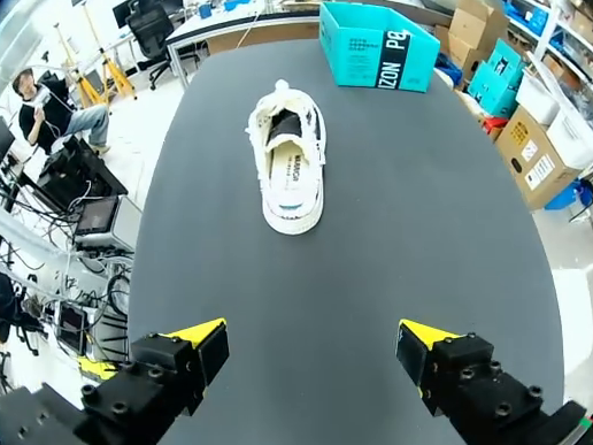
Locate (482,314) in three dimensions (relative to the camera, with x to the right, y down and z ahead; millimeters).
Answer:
(249, 122, 237)

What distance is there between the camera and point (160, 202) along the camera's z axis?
0.349 m

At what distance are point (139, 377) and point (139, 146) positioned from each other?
2145mm

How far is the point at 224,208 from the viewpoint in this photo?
13.16 inches

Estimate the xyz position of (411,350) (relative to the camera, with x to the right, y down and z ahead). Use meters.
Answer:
(0.047, 0.053, 0.081)

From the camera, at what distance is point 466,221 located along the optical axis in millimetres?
304

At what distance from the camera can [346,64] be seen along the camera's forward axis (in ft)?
1.381

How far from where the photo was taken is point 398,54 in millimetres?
383

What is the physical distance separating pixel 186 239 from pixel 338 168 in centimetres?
24.5

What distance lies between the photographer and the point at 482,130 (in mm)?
409

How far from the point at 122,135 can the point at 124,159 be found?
45.9 cm

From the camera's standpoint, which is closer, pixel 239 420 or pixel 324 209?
pixel 239 420

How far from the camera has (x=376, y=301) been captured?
0.262m

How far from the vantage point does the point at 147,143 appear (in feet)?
5.407

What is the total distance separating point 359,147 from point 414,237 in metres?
0.173

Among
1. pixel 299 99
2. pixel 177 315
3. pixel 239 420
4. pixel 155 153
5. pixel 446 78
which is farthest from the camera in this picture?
pixel 155 153

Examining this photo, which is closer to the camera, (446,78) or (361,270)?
(361,270)

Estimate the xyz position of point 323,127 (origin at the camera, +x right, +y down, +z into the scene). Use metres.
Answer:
(0.043, -0.159, 0.378)

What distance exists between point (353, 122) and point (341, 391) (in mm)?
420

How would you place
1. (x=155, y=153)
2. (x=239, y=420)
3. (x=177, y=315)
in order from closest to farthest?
(x=239, y=420) → (x=177, y=315) → (x=155, y=153)

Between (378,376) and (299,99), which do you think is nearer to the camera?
(378,376)

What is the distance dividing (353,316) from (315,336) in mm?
49

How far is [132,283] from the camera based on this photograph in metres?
0.287
